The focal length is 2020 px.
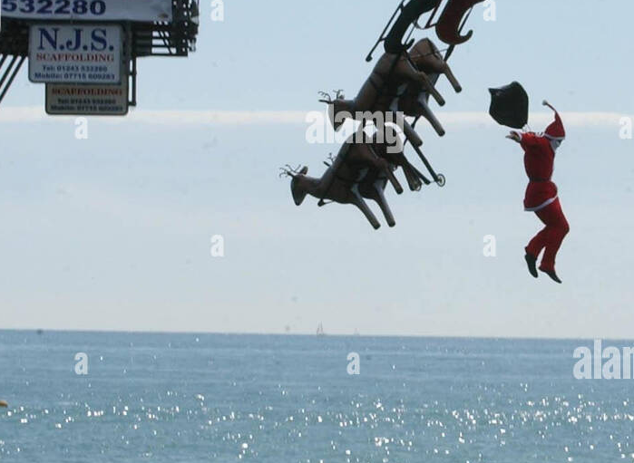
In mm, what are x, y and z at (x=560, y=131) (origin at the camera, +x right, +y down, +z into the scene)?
(2448, -1000, 20234)

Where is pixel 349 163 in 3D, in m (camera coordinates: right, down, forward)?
(0.32, -0.67, 20.05)

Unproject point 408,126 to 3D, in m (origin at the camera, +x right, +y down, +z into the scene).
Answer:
(0.92, -1.06, 20.32)

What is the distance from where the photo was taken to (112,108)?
33336 millimetres

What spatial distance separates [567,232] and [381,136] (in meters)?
2.17

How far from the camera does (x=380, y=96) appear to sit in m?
20.1

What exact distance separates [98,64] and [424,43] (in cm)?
1408

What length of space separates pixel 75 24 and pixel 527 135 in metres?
15.1

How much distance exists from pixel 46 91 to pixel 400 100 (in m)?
14.6

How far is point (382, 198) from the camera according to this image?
20194mm

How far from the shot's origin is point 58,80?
110 ft

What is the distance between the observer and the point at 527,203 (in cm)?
2032

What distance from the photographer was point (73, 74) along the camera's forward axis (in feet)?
110

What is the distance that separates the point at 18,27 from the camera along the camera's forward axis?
34106 millimetres

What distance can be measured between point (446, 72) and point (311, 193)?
183 cm

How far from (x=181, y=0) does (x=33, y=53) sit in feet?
8.69

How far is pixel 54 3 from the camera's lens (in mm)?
33708

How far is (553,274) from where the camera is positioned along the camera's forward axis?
2040 centimetres
